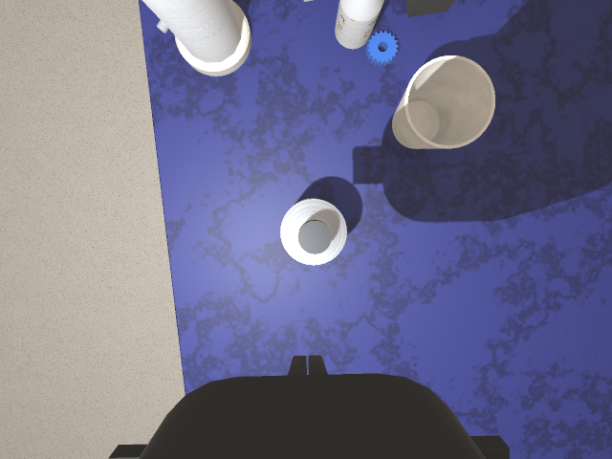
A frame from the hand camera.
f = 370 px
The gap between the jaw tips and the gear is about 16.2in.
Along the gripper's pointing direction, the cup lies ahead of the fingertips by 11.3in.
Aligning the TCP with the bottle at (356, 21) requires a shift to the right.
